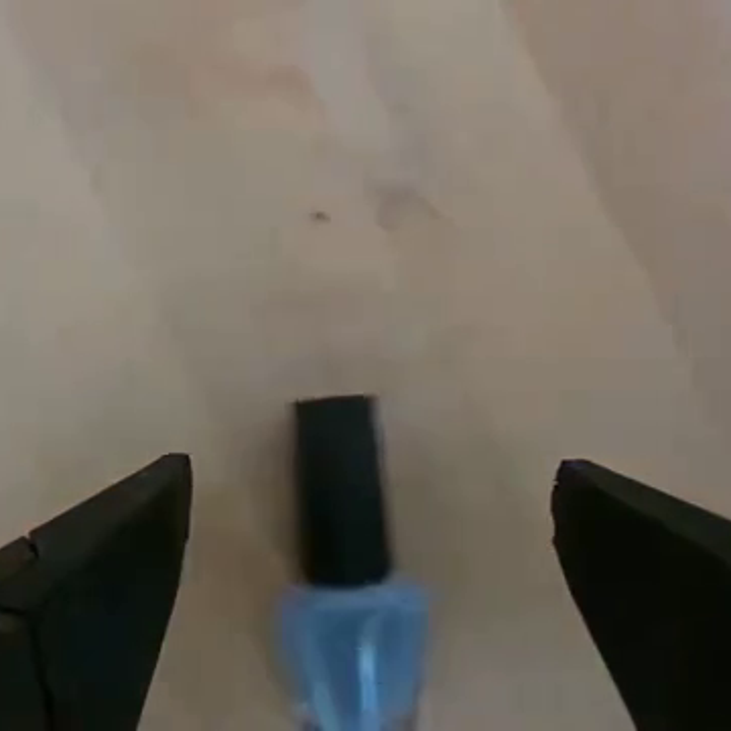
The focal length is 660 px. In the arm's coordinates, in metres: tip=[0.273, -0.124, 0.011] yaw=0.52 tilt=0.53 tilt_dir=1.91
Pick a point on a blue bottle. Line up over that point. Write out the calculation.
Blue bottle: pixel (348, 589)
Where the gripper would land: (357, 478)
Offset right in the image ≈ -0.002 m
Offset up in the image ≈ -0.019 m
Image right, in the arm's axes = (cos(yaw), sin(yaw)) = (cos(0.52), sin(0.52)) = (0.868, 0.497)
Image up, in the arm's axes = (-sin(yaw), cos(yaw)) = (-0.497, 0.868)
Move = offset right × image right + offset up × image up = -0.002 × (0.868, 0.497) + (-0.019) × (-0.497, 0.868) = (0.008, -0.017) m
Target = tip + move = (0.273, -0.124) + (0.008, -0.017) = (0.281, -0.141) m
Length of the move = √(0.008² + (-0.017)²) = 0.019 m
Lined up before the move (within 0.02 m)? 0.019 < 0.02, so yes
